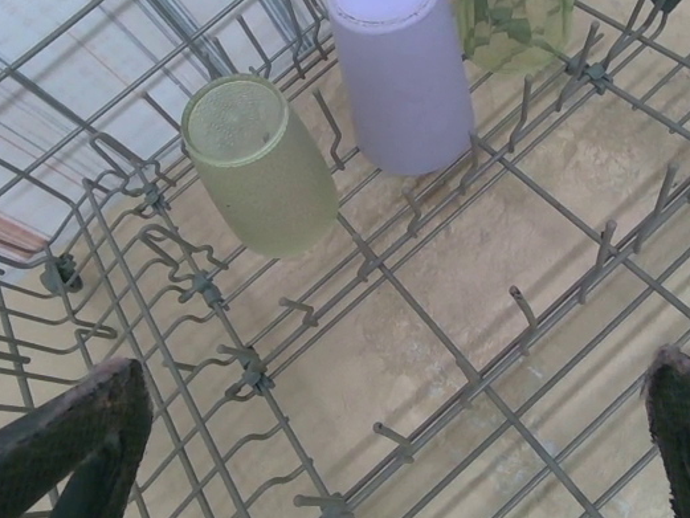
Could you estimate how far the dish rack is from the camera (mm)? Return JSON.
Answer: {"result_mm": 393}
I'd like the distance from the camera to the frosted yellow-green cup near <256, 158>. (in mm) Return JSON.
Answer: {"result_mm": 263}
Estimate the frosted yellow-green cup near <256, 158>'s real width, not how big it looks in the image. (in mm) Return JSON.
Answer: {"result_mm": 65}
